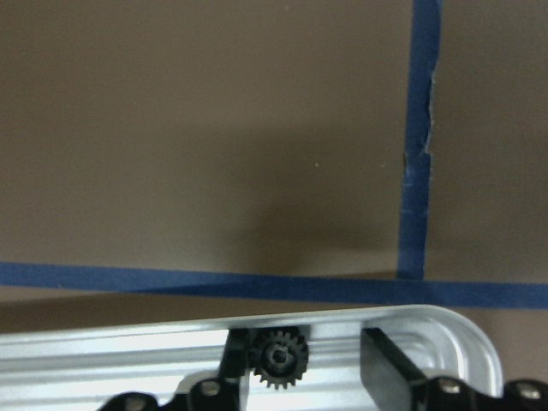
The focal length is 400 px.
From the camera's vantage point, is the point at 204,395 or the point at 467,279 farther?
the point at 467,279

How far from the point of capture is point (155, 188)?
0.154 meters

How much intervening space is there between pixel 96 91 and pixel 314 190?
0.092 m

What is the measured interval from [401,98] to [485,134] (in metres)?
0.032

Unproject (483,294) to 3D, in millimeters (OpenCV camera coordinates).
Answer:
(77, 33, 148)

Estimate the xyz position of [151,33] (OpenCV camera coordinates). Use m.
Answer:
(-0.046, -0.064, 0.148)

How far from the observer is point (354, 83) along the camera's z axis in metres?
0.144

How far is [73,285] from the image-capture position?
0.161m

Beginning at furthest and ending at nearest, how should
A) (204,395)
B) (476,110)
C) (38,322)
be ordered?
(38,322) > (476,110) > (204,395)

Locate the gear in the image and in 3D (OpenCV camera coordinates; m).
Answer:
(276,356), at (0.000, 0.056, 0.147)

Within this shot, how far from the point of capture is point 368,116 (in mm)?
145

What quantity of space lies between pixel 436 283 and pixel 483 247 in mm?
22

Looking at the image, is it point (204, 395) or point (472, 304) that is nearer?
point (204, 395)

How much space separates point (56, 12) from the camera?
0.493ft

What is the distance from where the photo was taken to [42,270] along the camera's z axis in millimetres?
161

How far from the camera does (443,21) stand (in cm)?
14.0

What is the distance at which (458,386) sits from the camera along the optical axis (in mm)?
105

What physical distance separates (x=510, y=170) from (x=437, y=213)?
29 mm
